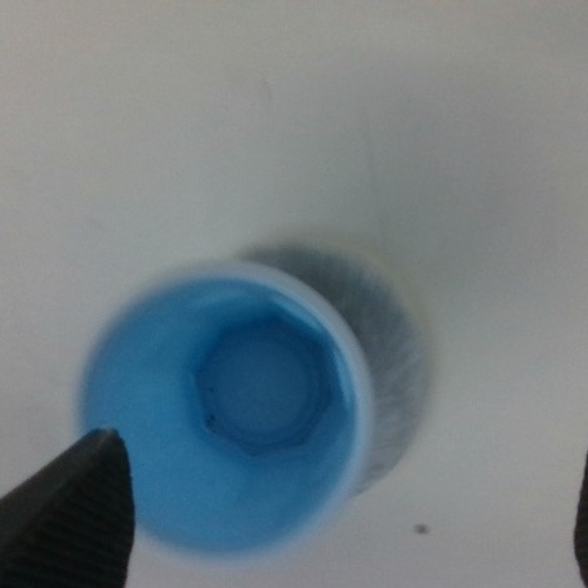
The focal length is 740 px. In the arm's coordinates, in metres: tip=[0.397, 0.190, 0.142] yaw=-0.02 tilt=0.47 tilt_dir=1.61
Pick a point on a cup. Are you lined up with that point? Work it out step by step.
Cup: pixel (242, 389)
Where the gripper would land: (342, 437)
Offset right in the picture: about -0.034 m
Offset up in the picture: about 0.016 m
Picture right, in the arm's axes = (cos(yaw), sin(yaw)) = (cos(-0.02), sin(-0.02)) = (1.000, -0.020)
Picture up, in the arm's axes = (-sin(yaw), cos(yaw)) = (0.020, 1.000)
Move = offset right * picture right + offset up * picture up = -0.034 * (1.000, -0.020) + 0.016 * (0.020, 1.000) = (-0.034, 0.017) m
Target = tip + move = (0.397, 0.190) + (-0.034, 0.017) = (0.363, 0.207) m
Distance to move = sqrt((-0.034)^2 + 0.017^2) = 0.038 m
Lined up (within 0.02 m)? 0.038 >= 0.02, so no
